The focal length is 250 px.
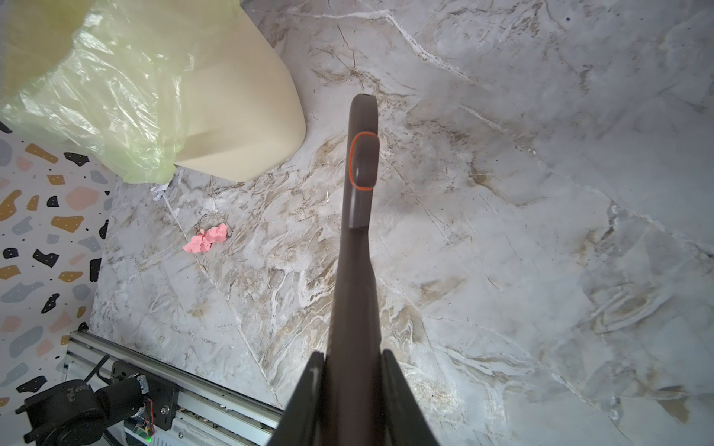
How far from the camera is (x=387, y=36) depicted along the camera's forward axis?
0.40 meters

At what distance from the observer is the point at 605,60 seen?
284 millimetres

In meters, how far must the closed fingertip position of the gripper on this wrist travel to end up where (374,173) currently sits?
0.09

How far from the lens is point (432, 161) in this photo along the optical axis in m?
0.34

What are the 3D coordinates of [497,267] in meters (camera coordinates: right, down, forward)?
(0.173, 0.051, 0.296)

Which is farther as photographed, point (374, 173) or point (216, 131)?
point (216, 131)

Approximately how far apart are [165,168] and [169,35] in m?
0.11

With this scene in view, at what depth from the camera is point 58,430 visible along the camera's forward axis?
0.36m

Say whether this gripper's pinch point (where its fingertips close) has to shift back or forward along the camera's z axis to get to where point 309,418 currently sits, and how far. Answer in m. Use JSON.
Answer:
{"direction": "back", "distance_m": 0.030}

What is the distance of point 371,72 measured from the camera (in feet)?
1.31

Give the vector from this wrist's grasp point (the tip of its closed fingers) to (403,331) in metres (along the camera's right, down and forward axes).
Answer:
(0.068, 0.084, 0.232)

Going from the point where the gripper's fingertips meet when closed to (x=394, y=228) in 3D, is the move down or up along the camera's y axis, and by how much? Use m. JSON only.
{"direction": "up", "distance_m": 0.041}

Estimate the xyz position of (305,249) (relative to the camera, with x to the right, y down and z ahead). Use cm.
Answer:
(-7.3, 4.3, 39.9)

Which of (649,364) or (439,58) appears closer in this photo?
(649,364)

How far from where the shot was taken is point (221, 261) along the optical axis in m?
0.47

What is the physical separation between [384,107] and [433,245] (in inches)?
8.20

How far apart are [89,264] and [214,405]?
0.54 m

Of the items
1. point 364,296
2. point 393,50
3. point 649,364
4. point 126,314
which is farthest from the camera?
point 126,314

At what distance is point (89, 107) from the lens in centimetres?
21.1

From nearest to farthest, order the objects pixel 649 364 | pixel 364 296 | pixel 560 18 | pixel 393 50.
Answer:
pixel 364 296
pixel 649 364
pixel 560 18
pixel 393 50

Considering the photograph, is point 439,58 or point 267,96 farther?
point 439,58

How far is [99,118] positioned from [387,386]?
0.973 ft

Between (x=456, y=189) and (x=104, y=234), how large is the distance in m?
0.88

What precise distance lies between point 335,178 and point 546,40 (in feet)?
1.04

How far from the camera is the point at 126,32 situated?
189mm

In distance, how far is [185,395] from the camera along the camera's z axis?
453 millimetres

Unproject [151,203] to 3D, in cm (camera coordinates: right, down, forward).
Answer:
(-45.3, -3.7, 56.9)
